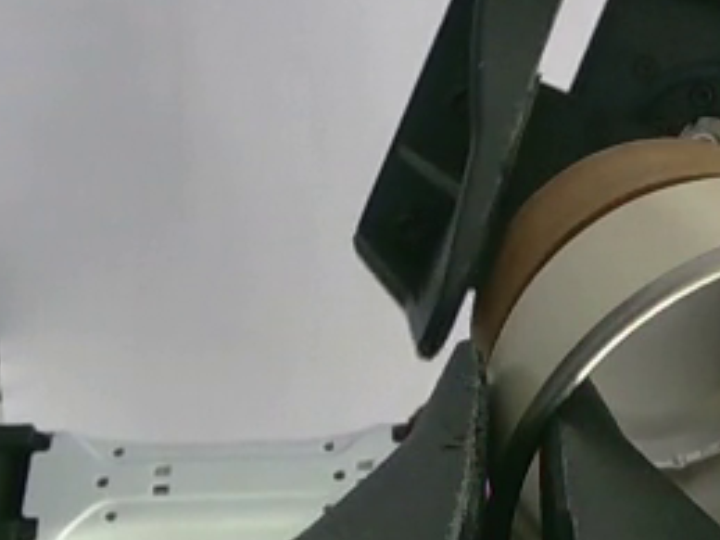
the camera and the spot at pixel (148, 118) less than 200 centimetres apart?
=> yes
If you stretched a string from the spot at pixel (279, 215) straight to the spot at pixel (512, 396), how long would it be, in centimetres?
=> 79.1 centimetres
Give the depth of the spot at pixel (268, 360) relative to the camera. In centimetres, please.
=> 91.9 centimetres
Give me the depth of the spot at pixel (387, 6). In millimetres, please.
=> 873 millimetres
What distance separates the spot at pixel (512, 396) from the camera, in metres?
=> 0.117 metres
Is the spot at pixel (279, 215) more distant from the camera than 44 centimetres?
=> yes
